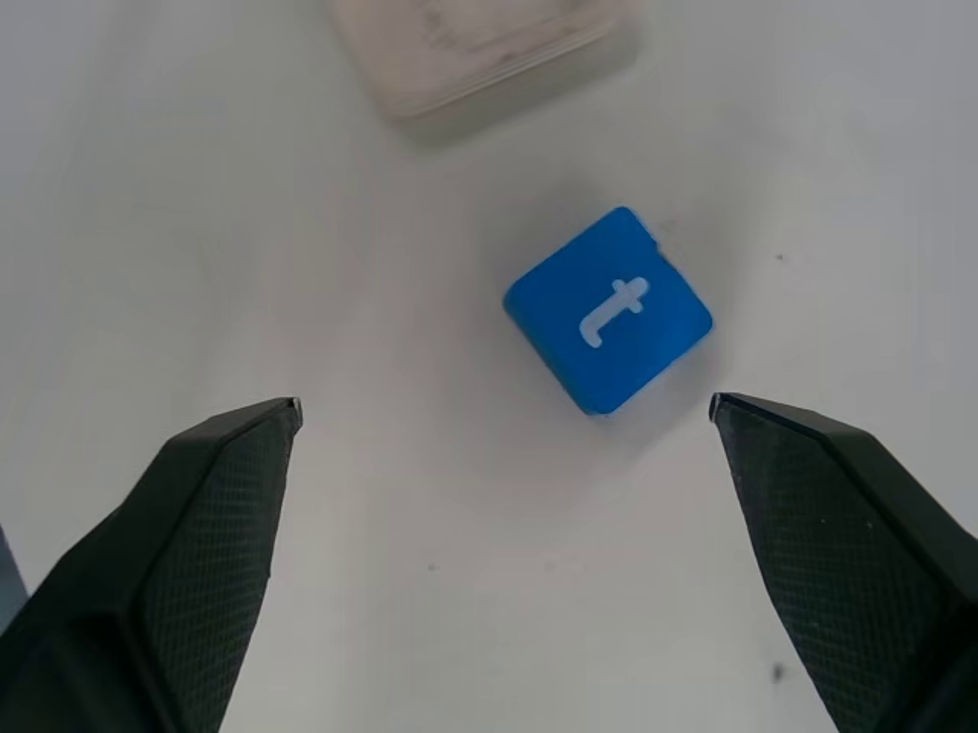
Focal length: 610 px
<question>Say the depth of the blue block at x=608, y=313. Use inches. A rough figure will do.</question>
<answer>5 in</answer>
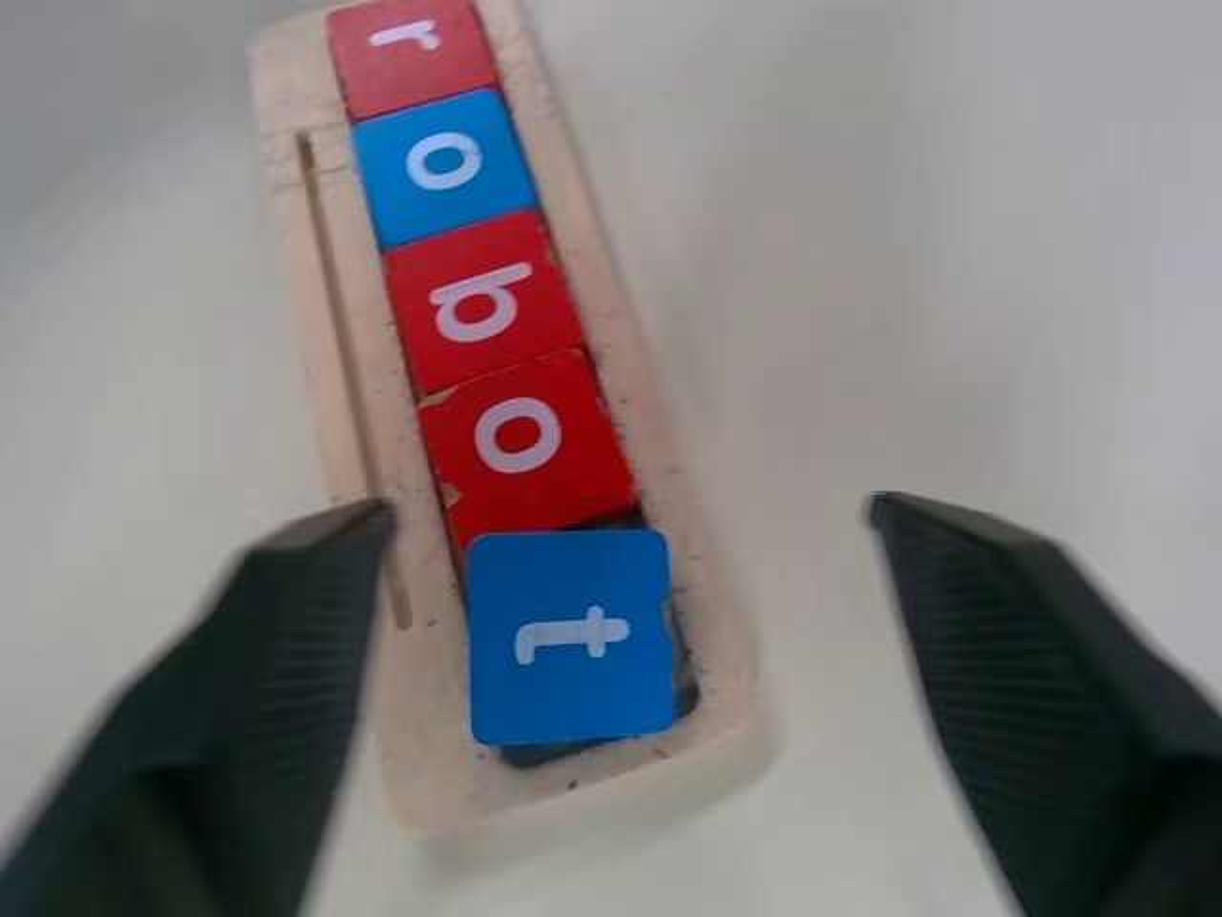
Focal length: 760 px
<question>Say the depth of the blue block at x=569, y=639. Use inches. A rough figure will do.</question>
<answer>5 in</answer>
